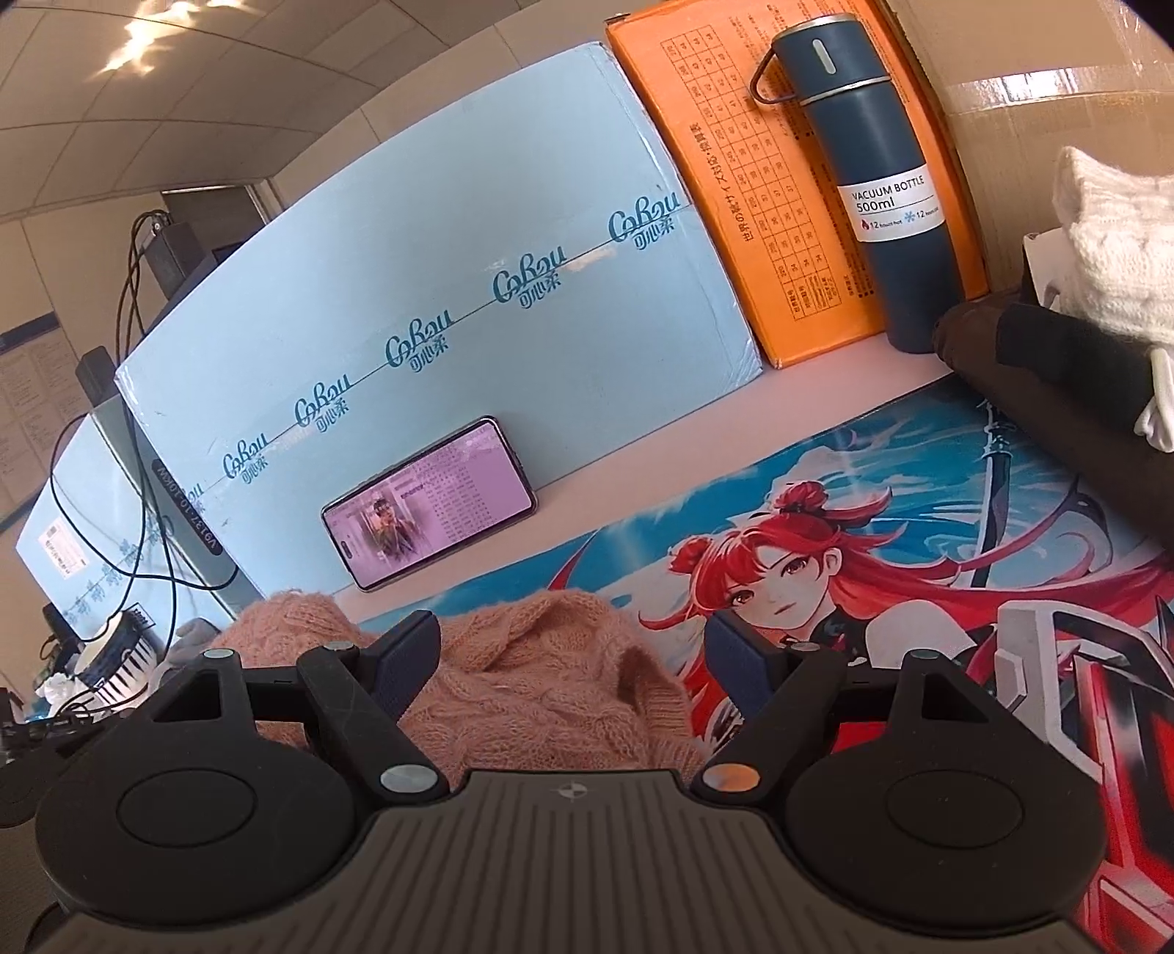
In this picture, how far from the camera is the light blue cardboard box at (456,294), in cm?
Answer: I'd say 34.8 centimetres.
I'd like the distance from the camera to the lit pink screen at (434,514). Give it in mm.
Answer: Estimated at 390 millimetres.
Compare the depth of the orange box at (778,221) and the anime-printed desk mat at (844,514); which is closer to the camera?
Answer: The anime-printed desk mat is closer to the camera.
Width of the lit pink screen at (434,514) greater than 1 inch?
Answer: Yes.
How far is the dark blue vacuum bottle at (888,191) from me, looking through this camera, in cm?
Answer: Its depth is about 24.8 centimetres.
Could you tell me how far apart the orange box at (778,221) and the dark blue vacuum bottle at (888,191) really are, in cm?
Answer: I get 9.3 centimetres.
